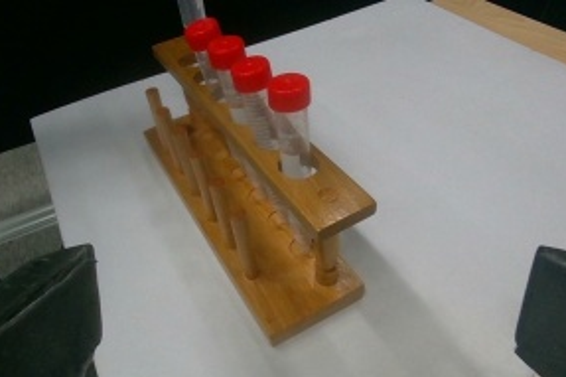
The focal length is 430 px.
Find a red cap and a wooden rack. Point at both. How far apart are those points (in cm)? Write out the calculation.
Red cap: at (288, 87), depth ≈ 19.9 cm
Wooden rack: at (296, 283), depth ≈ 26.8 cm
Offset in the image plane ≈ 9.9 cm
Depth offset = 26.8 - 19.9 = 6.9 cm
Total distance = √(offset in the image plane² + depth offset²) = √(9.9² + 6.9²) = 12.1 cm
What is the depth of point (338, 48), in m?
0.49
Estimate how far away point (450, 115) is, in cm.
39.1
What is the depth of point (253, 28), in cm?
66.8
